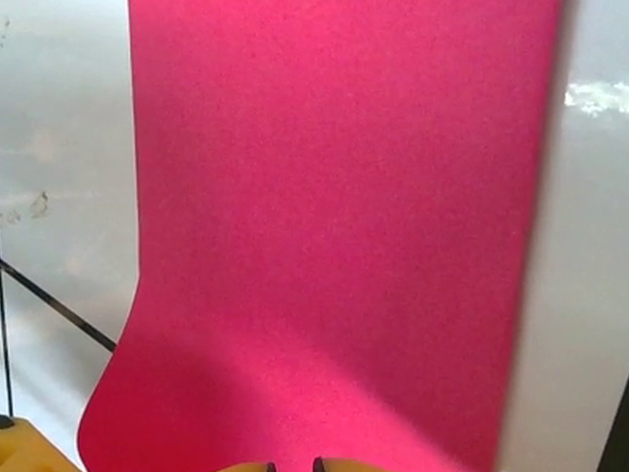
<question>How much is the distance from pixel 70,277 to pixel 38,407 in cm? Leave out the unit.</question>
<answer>6.7</answer>
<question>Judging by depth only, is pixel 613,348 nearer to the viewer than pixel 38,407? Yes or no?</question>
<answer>Yes</answer>
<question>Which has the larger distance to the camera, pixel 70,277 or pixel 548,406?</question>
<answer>pixel 70,277</answer>
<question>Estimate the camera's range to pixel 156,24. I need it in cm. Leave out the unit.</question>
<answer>13.2</answer>
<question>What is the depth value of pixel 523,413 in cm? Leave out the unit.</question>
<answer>9.2</answer>
